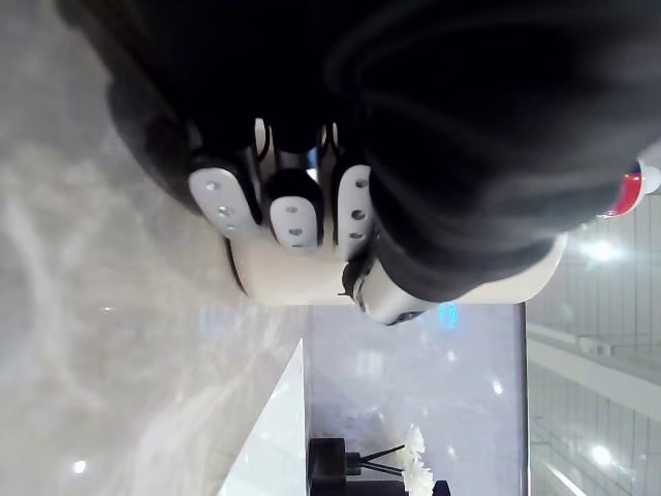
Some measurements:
### Depth to the spot at pixel (x=470, y=130), please.
I'd say 0.054 meters.

### I'm wondering how far the spot at pixel (x=275, y=152) is from the spot at pixel (x=265, y=298).
Around 0.083 meters, point to point.

### Depth reading at the spot at pixel (x=443, y=203)?
0.065 meters.

